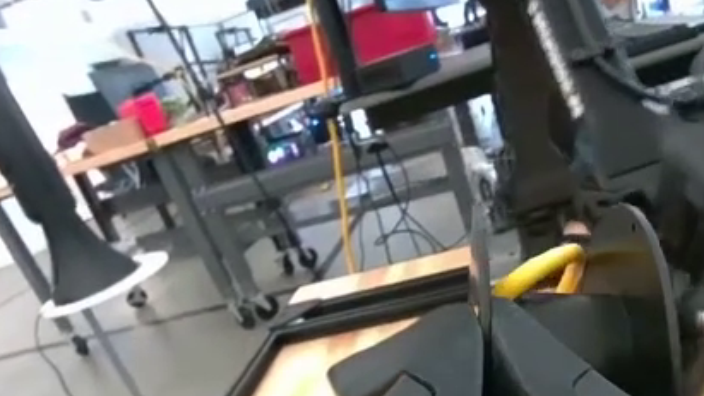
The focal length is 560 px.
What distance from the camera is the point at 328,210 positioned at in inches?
110.92

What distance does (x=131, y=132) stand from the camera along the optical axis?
2677 mm

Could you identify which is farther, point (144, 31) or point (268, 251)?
point (144, 31)

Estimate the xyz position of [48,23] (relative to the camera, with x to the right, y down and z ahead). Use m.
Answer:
(-2.466, -1.429, 5.033)

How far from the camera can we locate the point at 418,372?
0.231 ft

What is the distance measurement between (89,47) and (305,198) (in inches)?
124.37

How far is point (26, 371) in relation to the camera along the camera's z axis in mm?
3327

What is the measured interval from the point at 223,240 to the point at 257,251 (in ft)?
2.213

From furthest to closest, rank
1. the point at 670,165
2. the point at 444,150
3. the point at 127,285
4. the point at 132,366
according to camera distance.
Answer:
the point at 132,366 → the point at 444,150 → the point at 127,285 → the point at 670,165

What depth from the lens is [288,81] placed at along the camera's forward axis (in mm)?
2546

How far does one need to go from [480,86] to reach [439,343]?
3.154 ft

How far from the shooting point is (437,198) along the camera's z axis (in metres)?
2.545

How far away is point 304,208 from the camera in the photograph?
301.9 cm

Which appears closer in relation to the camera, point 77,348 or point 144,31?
point 77,348

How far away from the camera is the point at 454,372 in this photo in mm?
70

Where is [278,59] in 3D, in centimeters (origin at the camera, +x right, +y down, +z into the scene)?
(-30.0, -58.3, 245.0)

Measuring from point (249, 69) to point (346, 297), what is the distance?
1960 millimetres

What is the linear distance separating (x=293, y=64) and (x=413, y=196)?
0.754 meters

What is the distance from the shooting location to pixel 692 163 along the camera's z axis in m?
0.225

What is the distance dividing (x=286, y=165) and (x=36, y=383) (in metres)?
1.839

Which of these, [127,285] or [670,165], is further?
[127,285]

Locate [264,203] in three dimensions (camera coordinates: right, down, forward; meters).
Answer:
(-0.435, 0.031, 2.937)

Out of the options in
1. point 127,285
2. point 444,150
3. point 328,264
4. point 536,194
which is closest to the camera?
point 536,194
